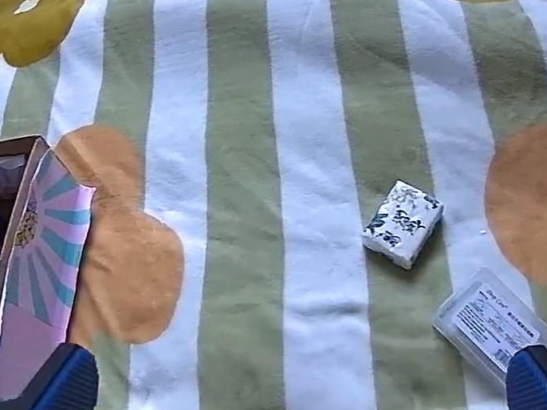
To bring the open cardboard box at 10,250 to the horizontal middle of the image, push it to the right.
If the robot picked up the open cardboard box at 10,250, it would carry it to the white printed tissue pack by moving it to the right in the frame.
